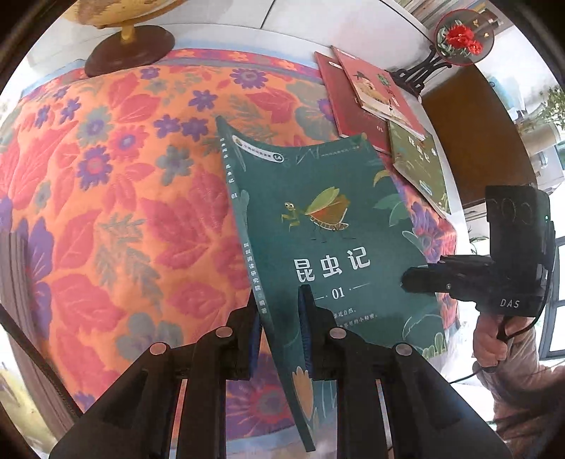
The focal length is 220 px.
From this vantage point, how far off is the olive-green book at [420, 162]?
29.1 cm
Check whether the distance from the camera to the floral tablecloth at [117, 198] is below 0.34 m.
Yep
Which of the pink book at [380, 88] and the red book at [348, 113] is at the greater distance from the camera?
The pink book
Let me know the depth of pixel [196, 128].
17.4 cm
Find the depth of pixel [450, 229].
28.8 cm
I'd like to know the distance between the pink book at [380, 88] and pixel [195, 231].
40.9 cm
